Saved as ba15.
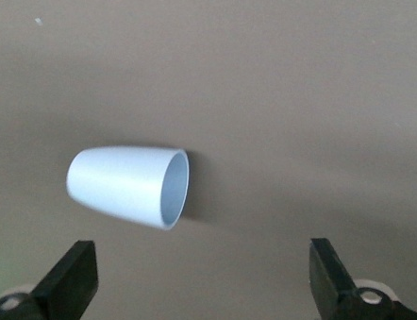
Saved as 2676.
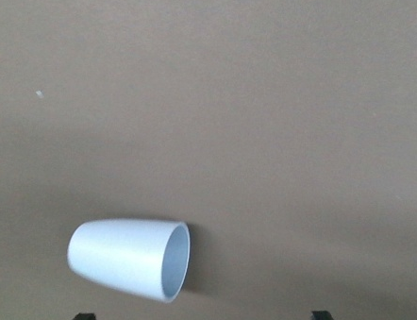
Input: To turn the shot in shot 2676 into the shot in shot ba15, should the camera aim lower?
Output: yes
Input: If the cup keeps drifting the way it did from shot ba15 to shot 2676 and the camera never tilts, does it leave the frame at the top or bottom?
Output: bottom
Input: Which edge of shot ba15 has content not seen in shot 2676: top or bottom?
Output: bottom
